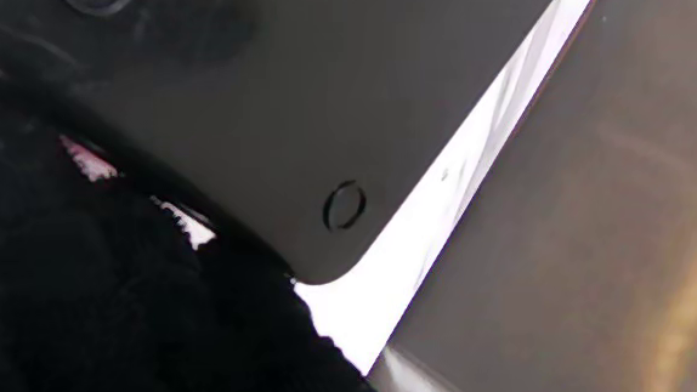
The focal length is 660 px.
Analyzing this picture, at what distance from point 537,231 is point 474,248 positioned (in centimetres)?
4.3

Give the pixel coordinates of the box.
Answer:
(260,7)

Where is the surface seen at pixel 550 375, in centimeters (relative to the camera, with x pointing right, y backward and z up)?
(12.1, -40.4, -10.9)

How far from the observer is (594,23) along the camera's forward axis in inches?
18.44

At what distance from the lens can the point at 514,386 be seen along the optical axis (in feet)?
1.352

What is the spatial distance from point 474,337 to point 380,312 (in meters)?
0.063

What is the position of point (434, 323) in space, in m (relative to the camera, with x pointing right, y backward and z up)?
(0.057, -0.451, -0.087)

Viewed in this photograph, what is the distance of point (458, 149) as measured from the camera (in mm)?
436

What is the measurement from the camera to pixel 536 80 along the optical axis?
46.4 centimetres

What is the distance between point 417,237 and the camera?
441mm

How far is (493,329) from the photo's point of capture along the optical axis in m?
0.430

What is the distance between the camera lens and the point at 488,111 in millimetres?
438

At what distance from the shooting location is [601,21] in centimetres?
46.6
